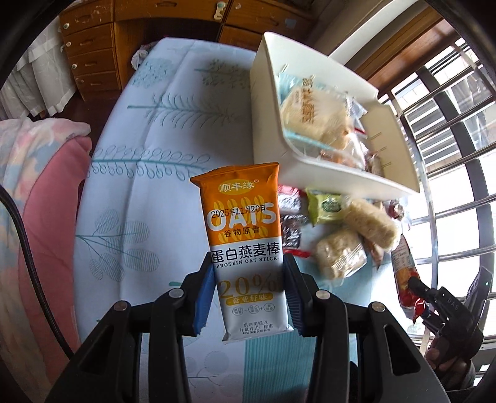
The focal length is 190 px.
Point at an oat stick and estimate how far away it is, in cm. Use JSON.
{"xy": [244, 245], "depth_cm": 10.3}
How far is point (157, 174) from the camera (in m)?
0.190
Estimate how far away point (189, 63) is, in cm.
24.0
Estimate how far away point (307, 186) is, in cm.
22.6
